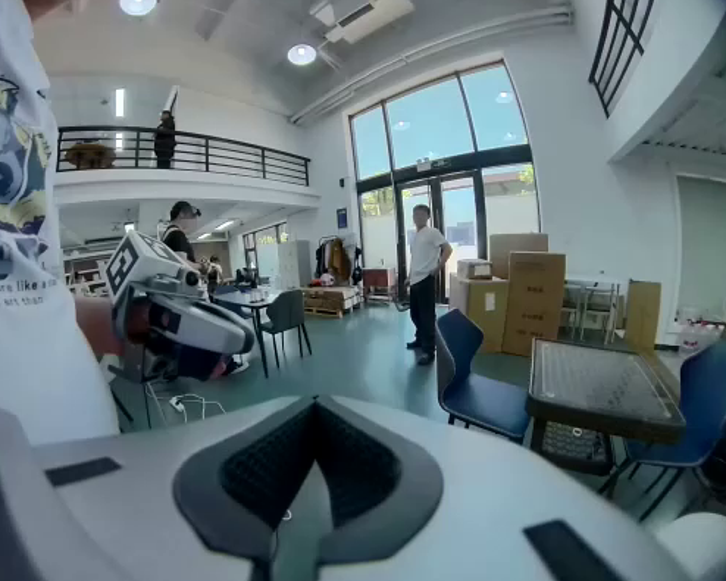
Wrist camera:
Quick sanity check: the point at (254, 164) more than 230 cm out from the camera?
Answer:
Yes.
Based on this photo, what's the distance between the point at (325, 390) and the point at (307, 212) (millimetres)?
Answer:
5105 mm.
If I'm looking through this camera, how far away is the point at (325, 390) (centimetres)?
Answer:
184.9 cm.
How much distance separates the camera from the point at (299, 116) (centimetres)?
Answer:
473.5 cm.
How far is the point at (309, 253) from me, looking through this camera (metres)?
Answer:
5.985 m.
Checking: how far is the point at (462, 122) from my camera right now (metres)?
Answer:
3.634 m.
